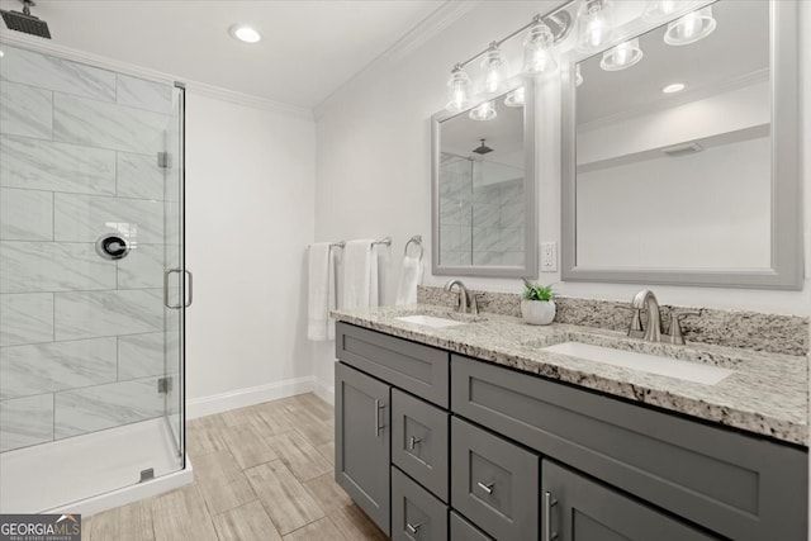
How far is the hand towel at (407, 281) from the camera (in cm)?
206.8
